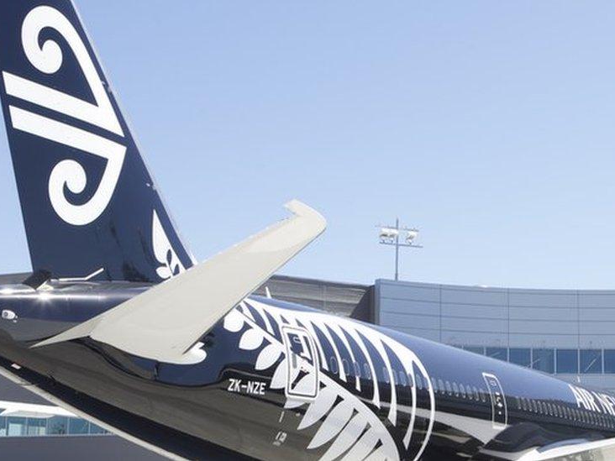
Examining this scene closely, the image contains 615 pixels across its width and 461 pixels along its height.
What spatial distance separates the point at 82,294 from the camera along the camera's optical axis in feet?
30.4

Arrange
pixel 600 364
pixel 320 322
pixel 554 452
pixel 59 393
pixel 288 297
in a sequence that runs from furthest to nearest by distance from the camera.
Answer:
pixel 600 364
pixel 288 297
pixel 554 452
pixel 320 322
pixel 59 393

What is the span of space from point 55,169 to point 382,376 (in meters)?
5.10

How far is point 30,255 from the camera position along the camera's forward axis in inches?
376

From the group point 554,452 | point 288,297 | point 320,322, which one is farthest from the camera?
point 288,297

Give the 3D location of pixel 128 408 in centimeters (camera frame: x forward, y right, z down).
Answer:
(947, -160, 159)

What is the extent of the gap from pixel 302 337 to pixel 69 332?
11.4 ft

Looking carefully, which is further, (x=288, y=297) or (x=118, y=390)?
(x=288, y=297)

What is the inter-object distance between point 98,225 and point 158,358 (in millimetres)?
1887

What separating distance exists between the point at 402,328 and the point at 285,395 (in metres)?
29.4

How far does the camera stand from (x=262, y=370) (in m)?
10.8

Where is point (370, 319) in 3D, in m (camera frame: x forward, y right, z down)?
(40.00, 2.36, 3.36)

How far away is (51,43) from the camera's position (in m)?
10.00

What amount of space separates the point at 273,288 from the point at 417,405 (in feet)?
72.3

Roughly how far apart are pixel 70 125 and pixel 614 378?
37.4 m

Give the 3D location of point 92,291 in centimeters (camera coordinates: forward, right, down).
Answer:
(941, -191, 55)

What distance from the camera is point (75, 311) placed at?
29.5 feet

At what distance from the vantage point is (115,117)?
410 inches

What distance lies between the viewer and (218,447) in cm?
1036

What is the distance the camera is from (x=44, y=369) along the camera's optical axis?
8.84 m

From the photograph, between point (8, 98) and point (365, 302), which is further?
point (365, 302)

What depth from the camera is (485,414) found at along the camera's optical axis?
51.1ft

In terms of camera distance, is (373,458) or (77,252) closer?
(77,252)
